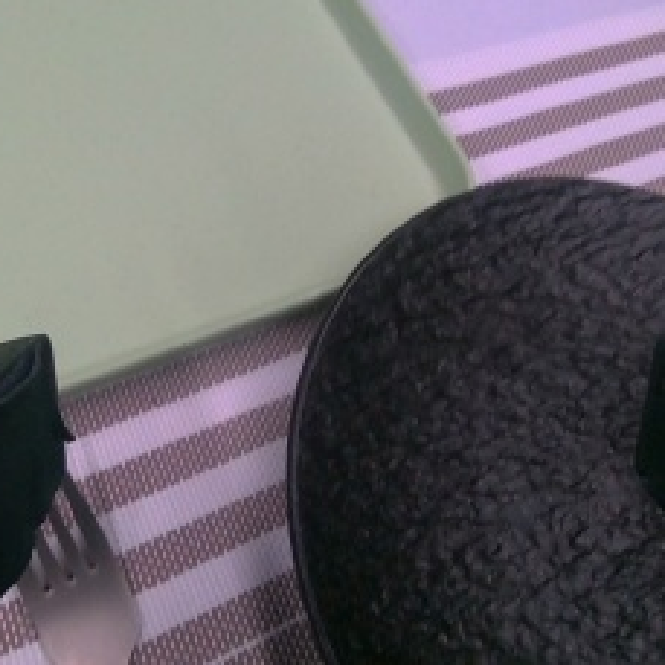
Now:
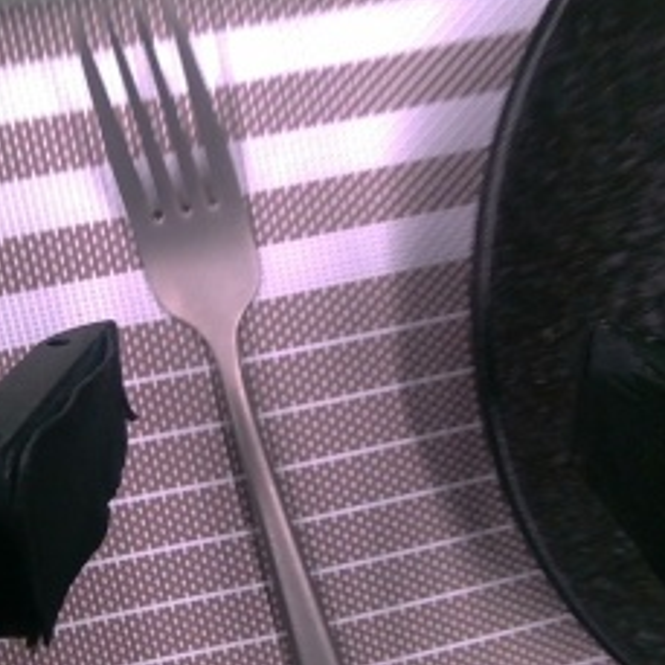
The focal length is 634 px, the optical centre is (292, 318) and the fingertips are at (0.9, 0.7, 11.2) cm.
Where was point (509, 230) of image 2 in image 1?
[315, 534]
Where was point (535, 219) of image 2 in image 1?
[334, 521]
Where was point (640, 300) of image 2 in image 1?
[441, 561]
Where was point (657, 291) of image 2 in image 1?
[452, 551]
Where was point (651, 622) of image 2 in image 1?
out of view
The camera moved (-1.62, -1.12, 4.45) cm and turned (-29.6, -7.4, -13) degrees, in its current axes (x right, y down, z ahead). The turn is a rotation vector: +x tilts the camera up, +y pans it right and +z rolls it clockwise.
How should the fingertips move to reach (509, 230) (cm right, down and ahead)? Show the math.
In image 1: (315, 534)
Lens distortion: small
With the camera's turn undone = (315, 534) rotated by (29.6, 7.4, 13) degrees = (386, 209)
Shift in x = 386 - 509 = -123 px
Pixels from centre = 386 - 292 = 94 px
Depth = (focal length * move right - pixels from centre * move ahead) / shift = (634 * (-1.62) - 94 * 4.45) / (-123) = (-1027.08 - 418.3) / (-123) = -1445.38 / (-123) = 11.8 cm
Right of the camera = (x - centre x) * depth / focal length = (509 - 292) * 11.8 / 634 = 4.0 cm
Down from the camera = (y - centre y) * depth / focal length = (230 - 318) * 11.8 / 634 = -1.6 cm
Offset = (right, down, depth) - fingertips = (4.0, -1.6, 11.8) - (0.9, 0.7, 11.2) = (3.1, -2.3, 0.6) cm
Between the fingers? no
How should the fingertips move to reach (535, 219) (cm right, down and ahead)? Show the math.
In image 1: (334, 521)
Lens distortion: small
With the camera's turn undone = (334, 521) rotated by (29.6, 7.4, 13) degrees = (407, 202)
Shift in x = 407 - 535 = -128 px
Pixels from centre = 407 - 292 = 115 px
Depth = (focal length * move right - pixels from centre * move ahead) / shift = (634 * (-1.62) - 115 * 4.45) / (-128) = (-1027.08 - 511.75) / (-128) = -1538.83 / (-128) = 12.0 cm
Right of the camera = (x - centre x) * depth / focal length = (535 - 292) * 12.0 / 634 = 4.6 cm
Down from the camera = (y - centre y) * depth / focal length = (219 - 318) * 12.0 / 634 = -1.9 cm
Offset = (right, down, depth) - fingertips = (4.6, -1.9, 12.0) - (0.9, 0.7, 11.2) = (3.7, -2.6, 0.8) cm
Between the fingers? no
